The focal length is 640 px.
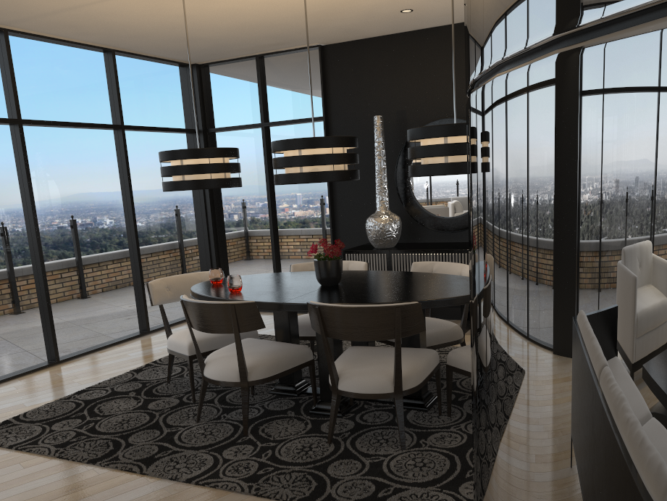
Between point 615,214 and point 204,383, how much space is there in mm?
3805

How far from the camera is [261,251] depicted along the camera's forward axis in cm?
722

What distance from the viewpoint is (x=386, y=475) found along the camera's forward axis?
299 centimetres

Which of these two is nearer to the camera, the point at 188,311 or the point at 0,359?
the point at 188,311

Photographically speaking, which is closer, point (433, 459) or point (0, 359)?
point (433, 459)

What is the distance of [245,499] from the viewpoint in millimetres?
2894

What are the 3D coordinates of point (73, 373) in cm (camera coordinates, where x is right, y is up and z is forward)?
(-214, -101, 524)

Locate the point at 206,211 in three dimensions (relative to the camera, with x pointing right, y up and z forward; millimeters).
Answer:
(-1439, 434, 7336)

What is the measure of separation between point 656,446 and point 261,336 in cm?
589

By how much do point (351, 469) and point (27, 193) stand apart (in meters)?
3.80

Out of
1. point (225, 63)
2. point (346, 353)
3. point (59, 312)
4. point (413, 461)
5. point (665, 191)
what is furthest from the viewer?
point (225, 63)

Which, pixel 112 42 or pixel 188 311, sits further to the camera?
pixel 112 42

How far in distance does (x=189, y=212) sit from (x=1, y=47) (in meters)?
2.46

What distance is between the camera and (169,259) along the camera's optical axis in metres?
6.88

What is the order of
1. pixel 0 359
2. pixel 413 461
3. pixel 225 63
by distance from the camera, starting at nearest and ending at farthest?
pixel 413 461, pixel 0 359, pixel 225 63

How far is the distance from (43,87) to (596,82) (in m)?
6.04

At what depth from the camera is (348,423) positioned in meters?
3.71

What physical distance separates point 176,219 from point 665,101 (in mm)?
6996

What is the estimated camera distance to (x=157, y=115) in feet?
22.2

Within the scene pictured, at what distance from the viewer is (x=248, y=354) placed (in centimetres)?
380

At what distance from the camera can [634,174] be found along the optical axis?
0.24m

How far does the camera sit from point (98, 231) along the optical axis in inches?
238

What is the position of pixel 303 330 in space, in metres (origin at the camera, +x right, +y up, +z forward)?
(-0.21, -0.57, 4.55)
